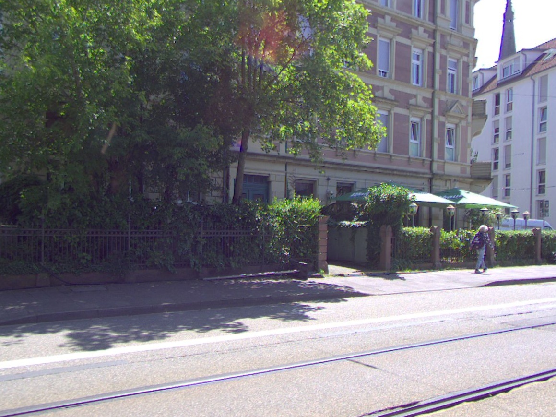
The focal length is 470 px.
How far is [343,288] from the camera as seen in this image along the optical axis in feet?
39.1

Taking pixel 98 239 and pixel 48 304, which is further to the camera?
pixel 98 239

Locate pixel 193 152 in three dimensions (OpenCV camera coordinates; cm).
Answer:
(-204, -130, 1122)

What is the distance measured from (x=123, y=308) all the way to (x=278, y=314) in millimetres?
2756

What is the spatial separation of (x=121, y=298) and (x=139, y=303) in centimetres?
65

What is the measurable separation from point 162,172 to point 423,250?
36.0 ft

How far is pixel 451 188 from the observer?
80.0ft

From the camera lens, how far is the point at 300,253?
14.4m

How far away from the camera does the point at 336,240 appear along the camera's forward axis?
17.8 metres

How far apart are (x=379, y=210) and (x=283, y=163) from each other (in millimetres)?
5826

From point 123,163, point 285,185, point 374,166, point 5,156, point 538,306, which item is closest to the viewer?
point 5,156

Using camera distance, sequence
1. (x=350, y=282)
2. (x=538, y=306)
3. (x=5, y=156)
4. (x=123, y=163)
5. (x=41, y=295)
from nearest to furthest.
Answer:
(x=41, y=295) → (x=5, y=156) → (x=538, y=306) → (x=123, y=163) → (x=350, y=282)

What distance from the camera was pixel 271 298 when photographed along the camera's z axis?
10038 mm

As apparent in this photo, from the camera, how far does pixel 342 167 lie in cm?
2356

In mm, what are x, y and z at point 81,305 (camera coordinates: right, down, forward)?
(-3458, 1642, 7878)

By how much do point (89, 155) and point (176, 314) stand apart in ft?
18.1

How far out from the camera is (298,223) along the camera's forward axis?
14.0 metres

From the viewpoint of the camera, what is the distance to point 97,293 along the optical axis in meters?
9.18

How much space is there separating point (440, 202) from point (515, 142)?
28.0 metres

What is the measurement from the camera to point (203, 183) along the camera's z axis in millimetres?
12257

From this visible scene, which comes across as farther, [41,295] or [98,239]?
[98,239]

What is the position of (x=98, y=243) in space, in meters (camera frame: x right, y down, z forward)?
(-4.24, 0.77, 10.69)

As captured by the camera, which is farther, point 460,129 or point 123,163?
point 460,129
